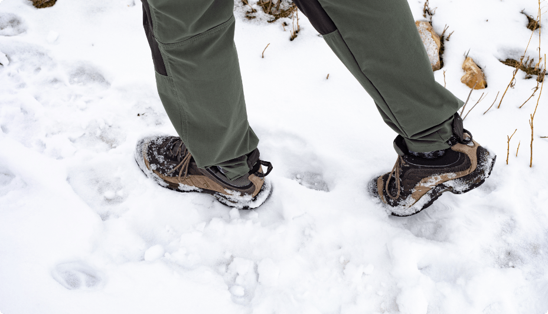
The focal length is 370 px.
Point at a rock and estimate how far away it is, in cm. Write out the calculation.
Location: (430, 43)
Edge pixels: (422, 21), (439, 69)
Size in pixels = √((439 - 422)² + (69 - 21)²) = 51 px
Physical size ≈ 13.4 cm
Depth = focal length × physical size / size in pixels = 370 × 13.4 / 51 = 97.2 cm
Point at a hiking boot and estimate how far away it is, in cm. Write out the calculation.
Location: (201, 180)
Edge pixels: (135, 153), (268, 194)
Size in pixels = √((268 - 135)² + (194 - 153)²) = 139 px
Physical size ≈ 28.7 cm
Depth = focal length × physical size / size in pixels = 370 × 28.7 / 139 = 76.4 cm
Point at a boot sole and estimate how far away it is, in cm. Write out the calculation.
Location: (217, 195)
Edge pixels: (137, 163), (262, 203)
Size in pixels = √((262 - 137)² + (203 - 163)²) = 131 px
Physical size ≈ 27.0 cm
Depth = focal length × physical size / size in pixels = 370 × 27.0 / 131 = 76.3 cm
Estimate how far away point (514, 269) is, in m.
0.674
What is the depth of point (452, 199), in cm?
75.5
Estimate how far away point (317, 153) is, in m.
0.827
